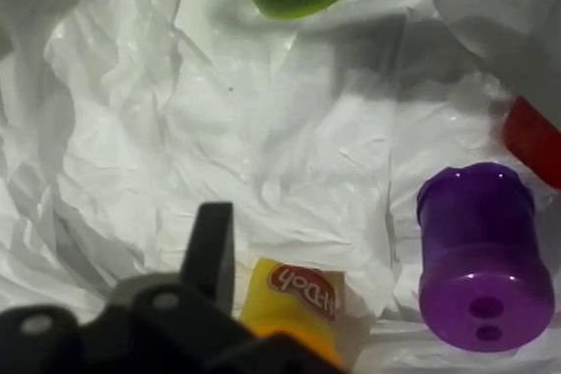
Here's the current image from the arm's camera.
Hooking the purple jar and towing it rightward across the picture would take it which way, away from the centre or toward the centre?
Away from the centre
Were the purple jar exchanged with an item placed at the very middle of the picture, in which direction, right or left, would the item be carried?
Right
